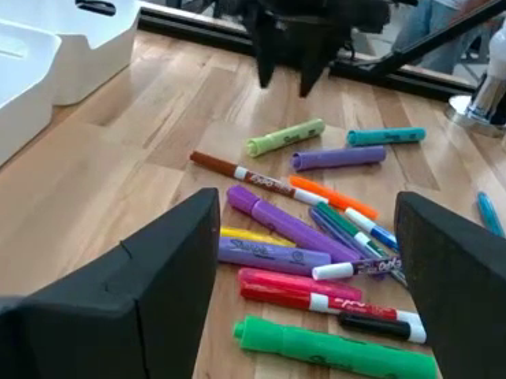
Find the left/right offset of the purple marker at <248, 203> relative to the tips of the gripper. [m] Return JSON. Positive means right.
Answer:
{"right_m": -0.034}
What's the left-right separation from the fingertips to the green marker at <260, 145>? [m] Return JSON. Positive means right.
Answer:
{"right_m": -0.028}
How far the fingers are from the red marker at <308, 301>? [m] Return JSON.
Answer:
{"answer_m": 0.200}
